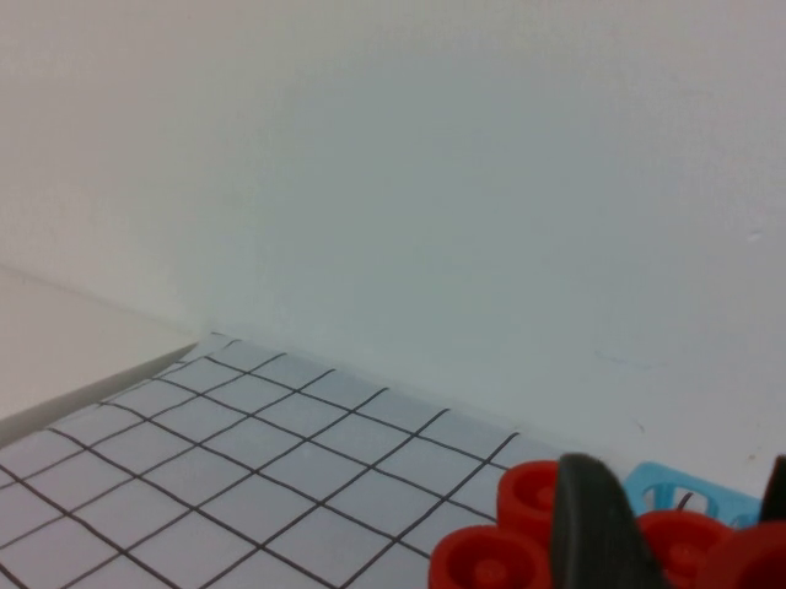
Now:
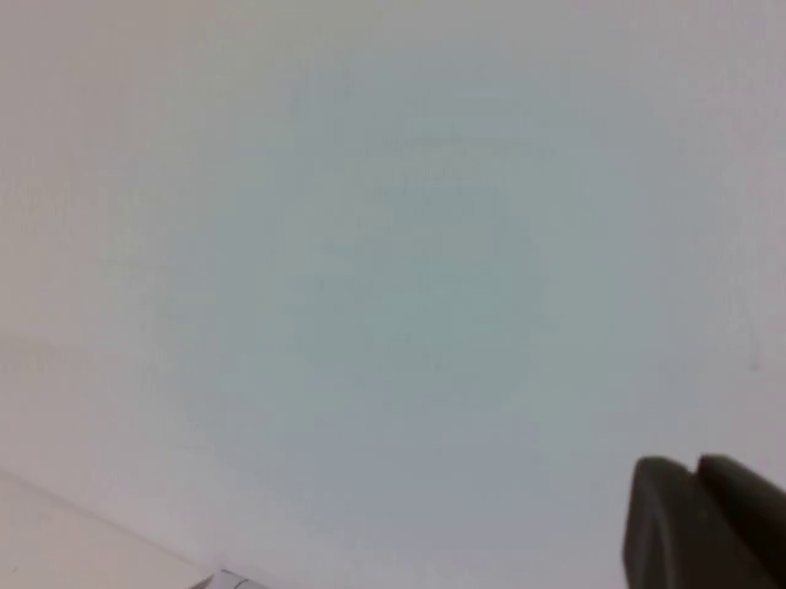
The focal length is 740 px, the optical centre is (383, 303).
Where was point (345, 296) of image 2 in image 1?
out of view
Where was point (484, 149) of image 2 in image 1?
out of view
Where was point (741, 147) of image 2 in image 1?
out of view
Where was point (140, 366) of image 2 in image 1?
[112, 83]
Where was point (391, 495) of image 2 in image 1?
[420, 203]
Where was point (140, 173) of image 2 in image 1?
out of view
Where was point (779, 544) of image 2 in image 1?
on the gripper
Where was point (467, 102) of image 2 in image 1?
out of view
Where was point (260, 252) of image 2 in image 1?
out of view
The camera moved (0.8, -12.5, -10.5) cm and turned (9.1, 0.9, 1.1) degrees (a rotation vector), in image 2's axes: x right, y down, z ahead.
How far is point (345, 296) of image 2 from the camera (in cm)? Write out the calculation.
In image 1: out of view, so can't triangulate
Estimated depth ≈ 50.8 cm
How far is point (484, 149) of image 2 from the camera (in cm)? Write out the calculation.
In image 1: out of view, so can't triangulate
Estimated depth ≈ 41.2 cm
